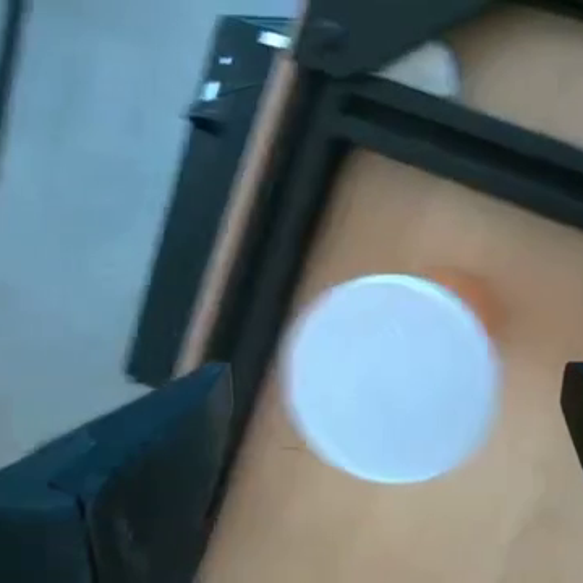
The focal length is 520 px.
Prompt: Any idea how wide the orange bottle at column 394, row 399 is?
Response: About 4.7 centimetres.

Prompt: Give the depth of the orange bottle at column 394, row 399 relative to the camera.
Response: About 11.0 centimetres.

